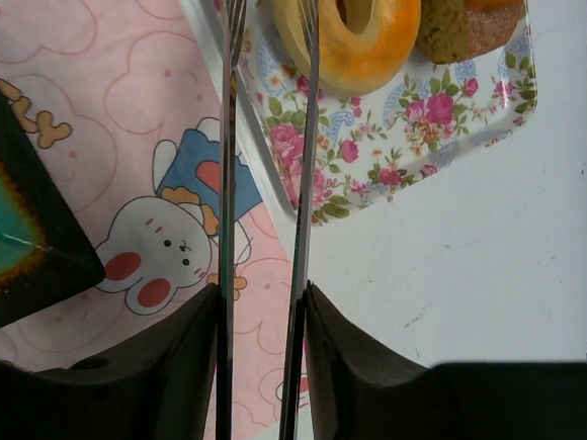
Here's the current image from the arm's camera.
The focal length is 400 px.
Please estimate how far the plate at 25,257 lies ahead of the gripper tips along its pointing axis.
4.7 cm
How much reach is still needed along the approach axis to get level with the bread at 458,29?
15.6 cm
How far is the plate at 25,257 displaced sideways from the gripper fingers?
12.9 cm left
lateral delta fingertips to the bread at 458,29
10.8 cm right
